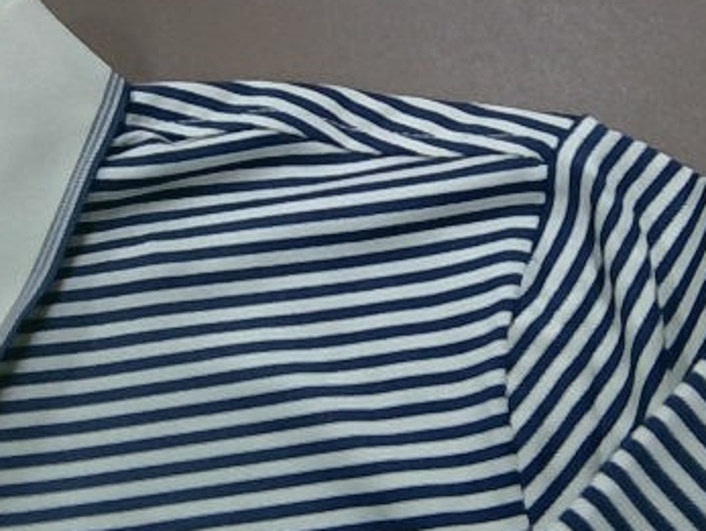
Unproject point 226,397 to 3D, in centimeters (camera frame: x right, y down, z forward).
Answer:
(-2.9, 3.0, 21.9)

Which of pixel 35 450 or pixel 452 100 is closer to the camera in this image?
pixel 35 450

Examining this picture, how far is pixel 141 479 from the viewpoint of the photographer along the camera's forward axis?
0.708 feet

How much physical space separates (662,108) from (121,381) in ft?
0.487

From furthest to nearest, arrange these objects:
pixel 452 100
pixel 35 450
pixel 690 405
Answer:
pixel 452 100
pixel 35 450
pixel 690 405

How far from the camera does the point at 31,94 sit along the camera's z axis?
23.4 centimetres

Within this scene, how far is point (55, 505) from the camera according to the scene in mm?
216

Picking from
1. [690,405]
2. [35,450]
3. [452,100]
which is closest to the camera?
[690,405]

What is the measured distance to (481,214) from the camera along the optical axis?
8.90 inches

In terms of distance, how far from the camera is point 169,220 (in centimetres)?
23.4

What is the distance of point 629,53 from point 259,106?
97 millimetres

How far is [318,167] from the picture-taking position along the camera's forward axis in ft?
0.772

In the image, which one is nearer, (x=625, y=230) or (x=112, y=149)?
(x=625, y=230)

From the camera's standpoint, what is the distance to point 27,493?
0.217m

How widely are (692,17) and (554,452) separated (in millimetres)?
120

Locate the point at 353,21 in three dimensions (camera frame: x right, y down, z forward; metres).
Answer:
(0.000, -0.066, 0.250)

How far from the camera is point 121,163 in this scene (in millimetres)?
231

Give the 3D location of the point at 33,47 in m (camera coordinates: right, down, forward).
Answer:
(-0.082, -0.056, 0.237)

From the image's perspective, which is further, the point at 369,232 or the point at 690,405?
the point at 369,232

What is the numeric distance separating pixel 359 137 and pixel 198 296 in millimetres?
56

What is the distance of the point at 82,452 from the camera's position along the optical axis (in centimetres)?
21.9
